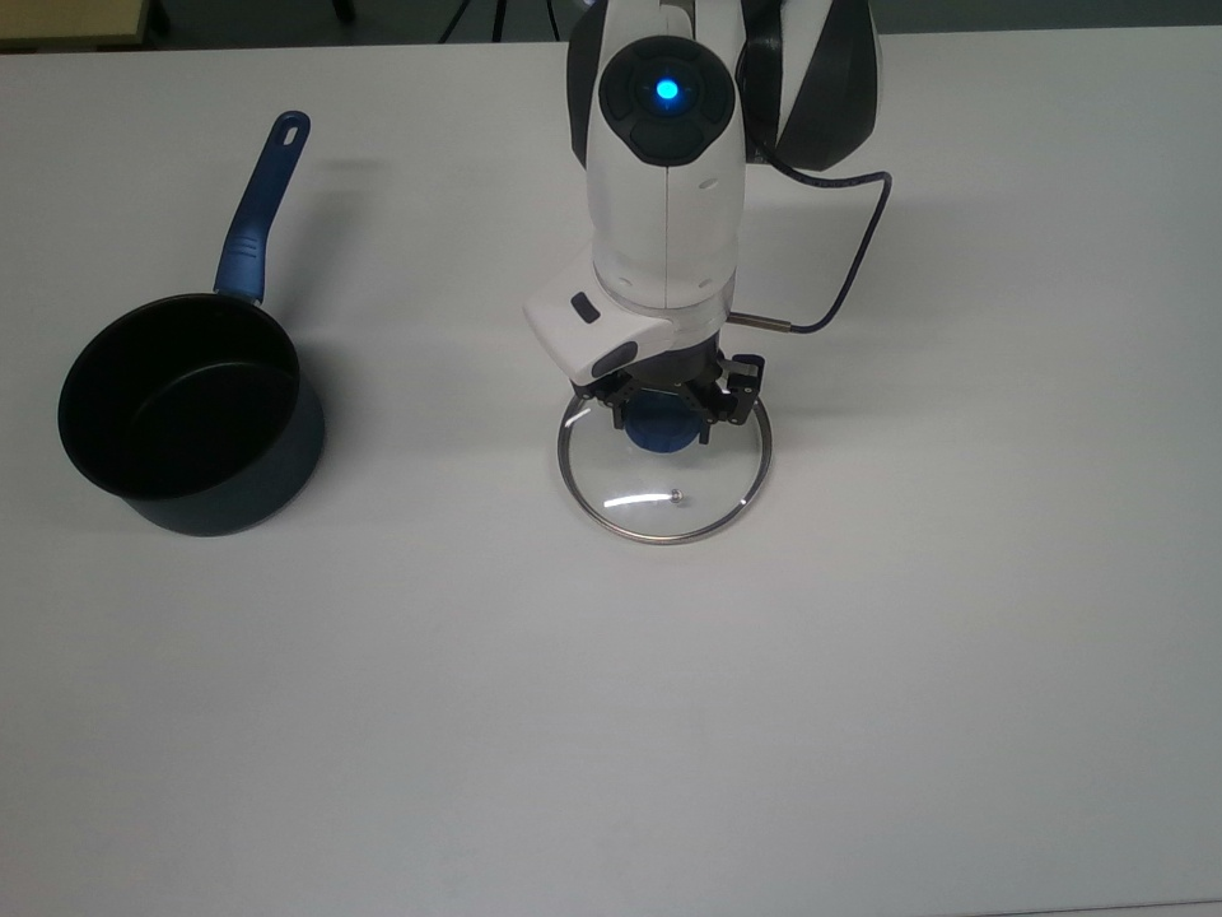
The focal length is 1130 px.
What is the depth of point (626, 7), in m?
0.630
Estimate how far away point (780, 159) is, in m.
0.676
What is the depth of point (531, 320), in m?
0.683
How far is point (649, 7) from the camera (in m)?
0.630
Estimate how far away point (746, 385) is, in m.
0.790
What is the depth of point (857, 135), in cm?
66.8
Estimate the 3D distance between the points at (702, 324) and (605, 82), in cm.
16.6
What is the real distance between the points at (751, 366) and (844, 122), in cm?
20.1
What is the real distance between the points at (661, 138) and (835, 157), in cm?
14.7
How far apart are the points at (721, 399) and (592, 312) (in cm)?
18.4
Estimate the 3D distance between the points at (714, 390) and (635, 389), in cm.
6.5
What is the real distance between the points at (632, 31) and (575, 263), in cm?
14.2
